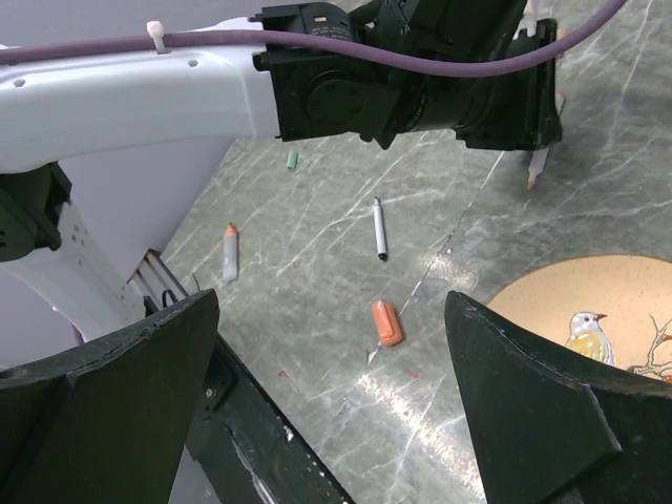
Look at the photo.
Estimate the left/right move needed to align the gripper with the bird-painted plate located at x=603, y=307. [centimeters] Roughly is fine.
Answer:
right by 21 centimeters
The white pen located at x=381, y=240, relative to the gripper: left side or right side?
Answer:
right
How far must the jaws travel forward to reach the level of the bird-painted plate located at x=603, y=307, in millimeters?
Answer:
roughly 93 millimeters
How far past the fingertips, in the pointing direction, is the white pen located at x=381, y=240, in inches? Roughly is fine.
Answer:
roughly 9 inches
